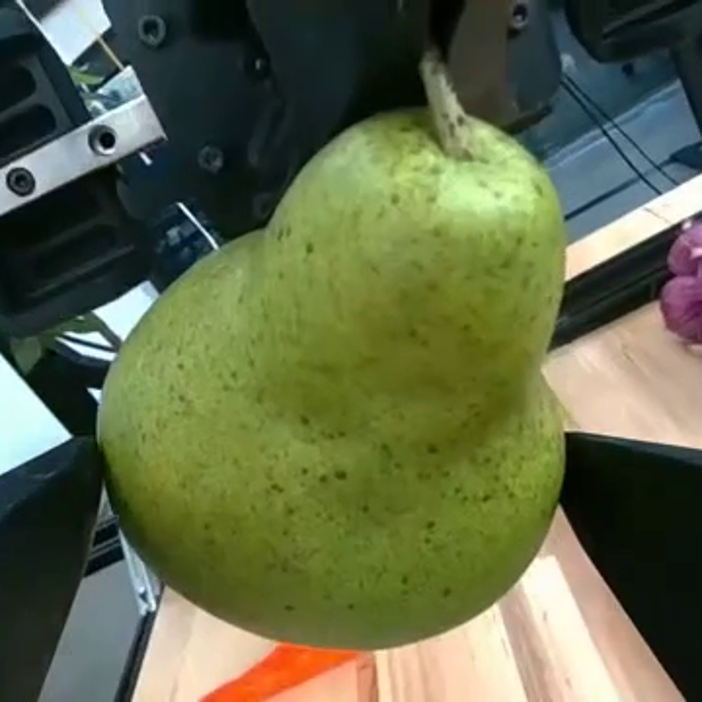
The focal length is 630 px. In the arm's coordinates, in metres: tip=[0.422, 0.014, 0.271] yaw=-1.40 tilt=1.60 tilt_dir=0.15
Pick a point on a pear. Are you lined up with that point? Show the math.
Pear: pixel (348, 390)
Where the gripper would land, going straight down: (332, 457)
Gap right in the image ≈ 0.010 m
Gap up in the image ≈ -0.022 m, after correcting for the viewing angle (in raw pixels, the point is above the landing spot)
Image right, in the arm's axes = (cos(yaw), sin(yaw)) = (cos(-1.40), sin(-1.40)) = (0.170, -0.985)
Image up, in the arm's axes = (-sin(yaw), cos(yaw)) = (0.985, 0.170)
Move = gap right × image right + gap up × image up = 0.010 × (0.170, -0.985) + (-0.022) × (0.985, 0.170) = (-0.020, -0.014) m
New position = tip + move = (0.422, 0.014) + (-0.020, -0.014) = (0.402, 0.000) m
Distance to move = √((-0.020)² + (-0.014)²) = 0.024 m
Lined up (within 0.02 m)? 0.024 ≥ 0.02, so no
